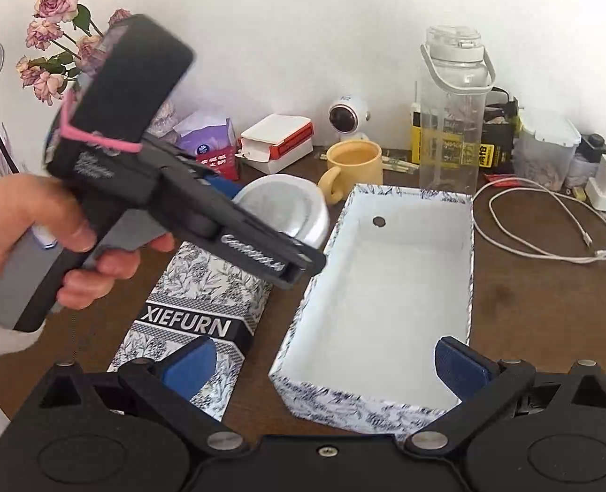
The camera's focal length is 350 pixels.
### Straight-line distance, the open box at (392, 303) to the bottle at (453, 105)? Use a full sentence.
Measured in 3D, the distance from the open box at (392, 303) to the bottle at (453, 105) is 28.6 centimeters.

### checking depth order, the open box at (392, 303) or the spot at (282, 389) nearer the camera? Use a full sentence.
Comparing the open box at (392, 303) and the spot at (282, 389), the smaller distance from the camera belongs to the spot at (282, 389).

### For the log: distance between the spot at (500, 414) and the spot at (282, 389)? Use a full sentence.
The Euclidean distance from the spot at (500, 414) to the spot at (282, 389) measures 24.2 centimeters.

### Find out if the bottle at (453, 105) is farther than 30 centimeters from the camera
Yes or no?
Yes

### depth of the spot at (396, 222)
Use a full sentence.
From where the picture was taken, the spot at (396, 222) is about 46.2 centimeters away.

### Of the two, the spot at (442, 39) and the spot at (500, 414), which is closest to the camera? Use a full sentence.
Of the spot at (500, 414) and the spot at (442, 39), the one nearer the lens is the spot at (500, 414).

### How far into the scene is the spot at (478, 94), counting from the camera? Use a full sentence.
In this image, the depth of the spot at (478, 94) is roughly 39.9 centimeters.

